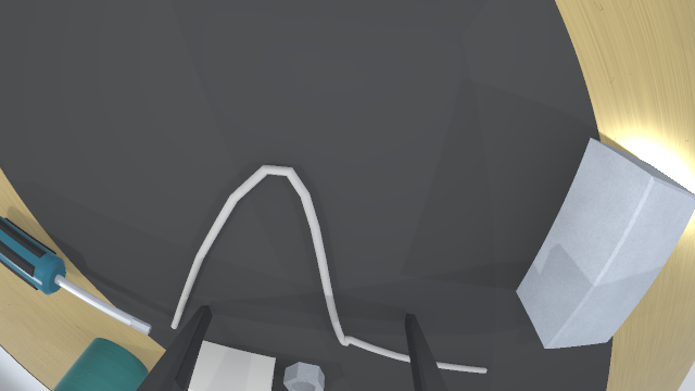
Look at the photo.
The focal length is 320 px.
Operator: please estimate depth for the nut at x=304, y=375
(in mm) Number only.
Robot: 148
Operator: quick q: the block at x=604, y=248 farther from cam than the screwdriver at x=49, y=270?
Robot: no
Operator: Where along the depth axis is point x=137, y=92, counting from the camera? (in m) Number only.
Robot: 0.091
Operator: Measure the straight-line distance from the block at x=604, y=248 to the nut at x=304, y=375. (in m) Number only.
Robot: 0.146
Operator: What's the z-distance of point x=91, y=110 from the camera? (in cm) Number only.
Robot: 9.3
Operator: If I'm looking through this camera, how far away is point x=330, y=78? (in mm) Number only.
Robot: 91
